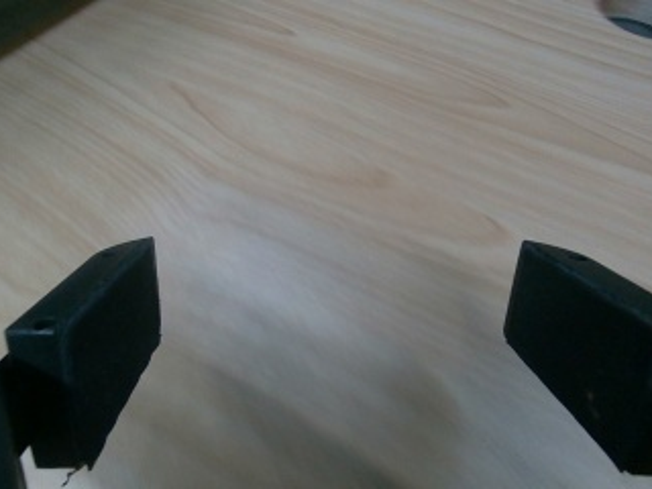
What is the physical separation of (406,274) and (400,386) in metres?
0.03

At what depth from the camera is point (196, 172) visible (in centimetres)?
15.4

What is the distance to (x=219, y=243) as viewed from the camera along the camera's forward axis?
0.455 ft

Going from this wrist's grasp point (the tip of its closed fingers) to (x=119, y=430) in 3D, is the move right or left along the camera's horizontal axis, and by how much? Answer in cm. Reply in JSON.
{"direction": "left", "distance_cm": 5.1}

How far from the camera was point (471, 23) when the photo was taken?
0.700 ft

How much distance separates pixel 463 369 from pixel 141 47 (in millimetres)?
183

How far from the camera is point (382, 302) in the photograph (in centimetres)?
13.2

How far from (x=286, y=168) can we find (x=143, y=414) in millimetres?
91

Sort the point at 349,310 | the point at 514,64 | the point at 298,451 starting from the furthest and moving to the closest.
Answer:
the point at 514,64
the point at 349,310
the point at 298,451

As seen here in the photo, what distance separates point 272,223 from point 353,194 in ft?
0.10

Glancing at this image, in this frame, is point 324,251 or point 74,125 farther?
point 74,125

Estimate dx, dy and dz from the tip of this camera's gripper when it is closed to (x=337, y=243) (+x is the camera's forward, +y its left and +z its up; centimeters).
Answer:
(2.9, -0.4, 0.7)

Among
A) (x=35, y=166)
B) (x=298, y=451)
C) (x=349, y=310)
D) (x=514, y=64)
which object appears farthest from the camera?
(x=514, y=64)

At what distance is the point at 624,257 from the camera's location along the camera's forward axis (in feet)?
0.48

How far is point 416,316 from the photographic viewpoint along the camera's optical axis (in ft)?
0.43

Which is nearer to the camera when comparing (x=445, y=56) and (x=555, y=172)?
(x=555, y=172)

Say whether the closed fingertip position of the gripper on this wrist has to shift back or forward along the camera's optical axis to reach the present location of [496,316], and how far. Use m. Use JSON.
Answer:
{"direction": "forward", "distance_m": 0.019}

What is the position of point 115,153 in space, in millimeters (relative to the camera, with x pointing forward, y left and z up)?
(156, 77, 33)

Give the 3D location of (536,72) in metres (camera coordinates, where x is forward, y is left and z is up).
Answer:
(0.195, -0.089, 0.073)

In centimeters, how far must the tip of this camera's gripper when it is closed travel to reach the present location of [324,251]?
2.7

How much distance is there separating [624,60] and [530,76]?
0.05m

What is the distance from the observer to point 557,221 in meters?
0.15

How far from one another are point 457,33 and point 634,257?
12.4 centimetres

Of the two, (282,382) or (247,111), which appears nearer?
(282,382)

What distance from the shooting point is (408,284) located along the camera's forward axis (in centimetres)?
13.6

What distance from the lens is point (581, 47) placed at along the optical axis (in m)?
0.21

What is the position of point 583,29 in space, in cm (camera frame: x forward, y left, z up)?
(21.5, -11.9, 10.0)
